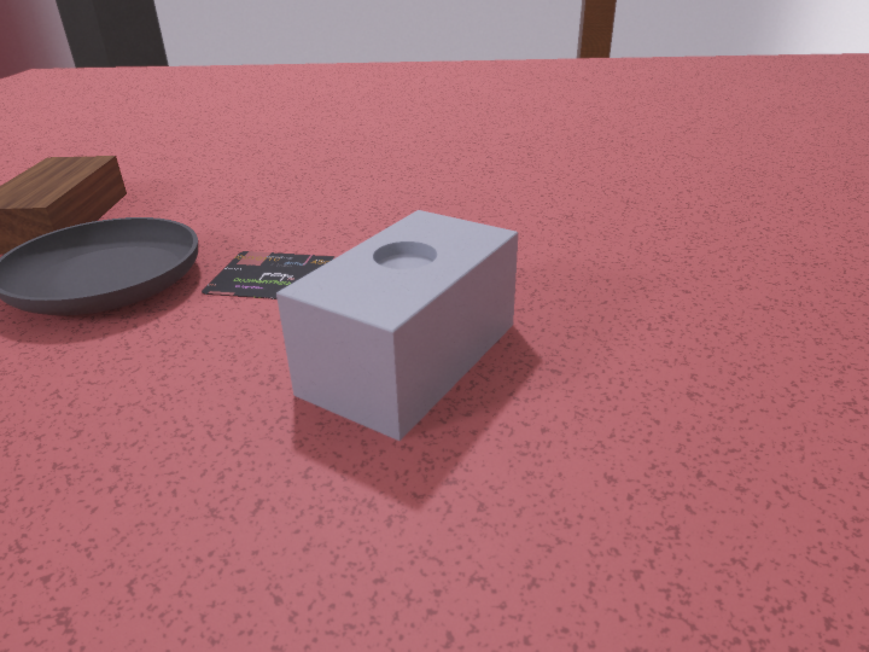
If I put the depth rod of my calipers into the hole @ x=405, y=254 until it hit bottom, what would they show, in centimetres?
~0.6 cm
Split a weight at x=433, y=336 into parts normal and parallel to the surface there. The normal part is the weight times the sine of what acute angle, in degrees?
~0 deg
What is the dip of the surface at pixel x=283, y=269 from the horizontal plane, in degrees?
~0 deg
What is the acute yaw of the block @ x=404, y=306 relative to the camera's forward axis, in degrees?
~33 deg
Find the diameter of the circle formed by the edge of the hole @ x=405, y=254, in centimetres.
~2.7 cm
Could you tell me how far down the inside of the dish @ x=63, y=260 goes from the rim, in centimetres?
~1.4 cm
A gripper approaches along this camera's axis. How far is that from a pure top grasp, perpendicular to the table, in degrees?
~58 deg
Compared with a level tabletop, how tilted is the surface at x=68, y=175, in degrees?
~0 deg
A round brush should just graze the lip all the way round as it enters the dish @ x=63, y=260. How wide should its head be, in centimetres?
~10.0 cm
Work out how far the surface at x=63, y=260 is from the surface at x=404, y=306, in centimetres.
~25.6 cm
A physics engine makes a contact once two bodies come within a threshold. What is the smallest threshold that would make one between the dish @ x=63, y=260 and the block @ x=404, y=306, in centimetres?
~11.0 cm
